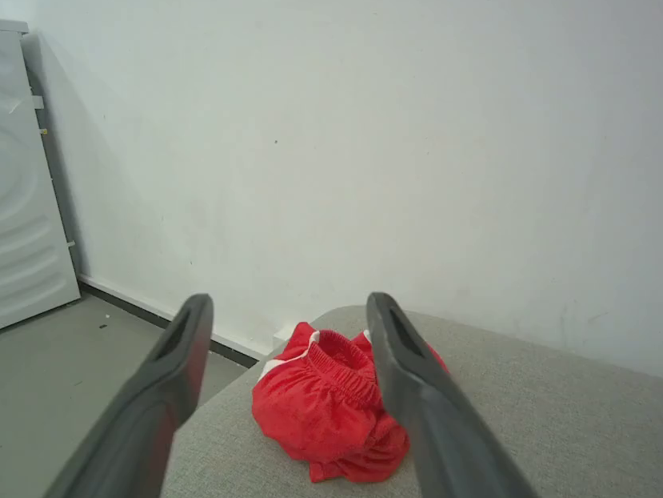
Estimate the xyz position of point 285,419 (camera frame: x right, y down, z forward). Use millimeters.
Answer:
(-34, 126, 289)

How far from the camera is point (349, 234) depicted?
74.8 centimetres

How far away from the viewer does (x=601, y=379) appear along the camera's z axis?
40.1 cm

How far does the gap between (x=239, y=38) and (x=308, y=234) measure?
0.40 meters

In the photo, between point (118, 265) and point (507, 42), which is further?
point (118, 265)

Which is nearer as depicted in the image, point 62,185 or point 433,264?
point 433,264

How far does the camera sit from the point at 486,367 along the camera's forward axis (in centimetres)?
41.9

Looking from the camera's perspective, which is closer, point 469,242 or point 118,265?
point 469,242

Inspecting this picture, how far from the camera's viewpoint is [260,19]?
690mm

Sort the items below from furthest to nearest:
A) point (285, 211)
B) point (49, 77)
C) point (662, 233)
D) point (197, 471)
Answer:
1. point (49, 77)
2. point (285, 211)
3. point (662, 233)
4. point (197, 471)

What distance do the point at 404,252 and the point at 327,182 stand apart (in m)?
0.19

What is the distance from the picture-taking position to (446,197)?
0.63 metres

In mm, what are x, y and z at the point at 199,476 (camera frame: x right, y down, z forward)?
(-106, 184, 308)

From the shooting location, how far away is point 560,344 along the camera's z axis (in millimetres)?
609

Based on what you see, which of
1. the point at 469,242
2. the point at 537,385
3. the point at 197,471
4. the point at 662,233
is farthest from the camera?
the point at 469,242

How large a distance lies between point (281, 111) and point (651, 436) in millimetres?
678

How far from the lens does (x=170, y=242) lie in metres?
1.06

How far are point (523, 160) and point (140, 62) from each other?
852mm

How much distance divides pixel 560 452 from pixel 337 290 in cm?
53.1

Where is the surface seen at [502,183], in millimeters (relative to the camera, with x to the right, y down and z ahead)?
(245, -94, 577)

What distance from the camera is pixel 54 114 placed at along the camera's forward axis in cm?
117.6

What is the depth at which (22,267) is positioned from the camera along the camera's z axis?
122.4cm

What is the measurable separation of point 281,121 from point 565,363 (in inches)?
23.13
